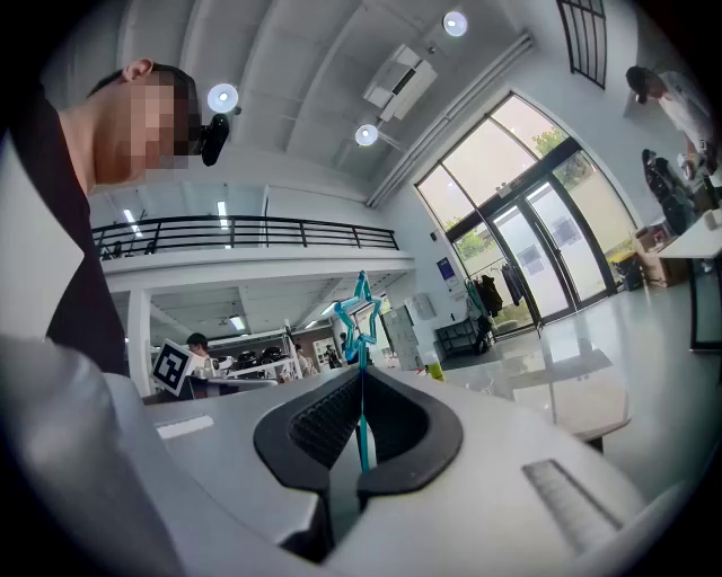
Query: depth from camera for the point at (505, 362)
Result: Roughly 0.71 m.
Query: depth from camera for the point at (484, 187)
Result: Roughly 2.90 m.
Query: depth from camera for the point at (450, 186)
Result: Roughly 3.54 m.
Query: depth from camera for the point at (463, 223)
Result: Roughly 3.40 m.
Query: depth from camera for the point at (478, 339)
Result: Roughly 2.88 m.
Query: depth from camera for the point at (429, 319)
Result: Roughly 3.75 m.
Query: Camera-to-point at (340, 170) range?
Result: Its depth is about 4.61 m.
